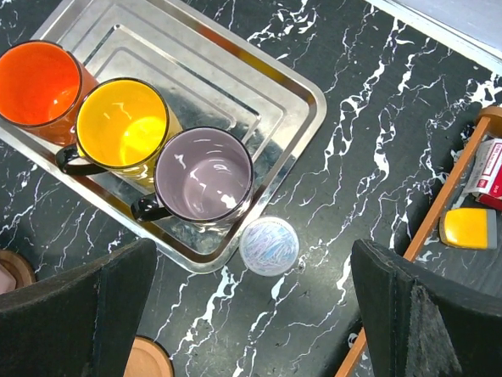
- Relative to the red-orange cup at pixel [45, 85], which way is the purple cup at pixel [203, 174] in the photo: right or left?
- right
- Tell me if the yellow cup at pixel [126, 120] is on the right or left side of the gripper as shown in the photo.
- left
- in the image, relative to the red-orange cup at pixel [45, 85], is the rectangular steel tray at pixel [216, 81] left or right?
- right
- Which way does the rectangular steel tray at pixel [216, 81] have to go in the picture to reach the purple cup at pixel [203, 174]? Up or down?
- down
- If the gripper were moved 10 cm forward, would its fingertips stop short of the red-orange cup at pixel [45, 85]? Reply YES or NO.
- YES
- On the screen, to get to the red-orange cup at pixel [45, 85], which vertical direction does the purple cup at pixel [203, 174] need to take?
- up
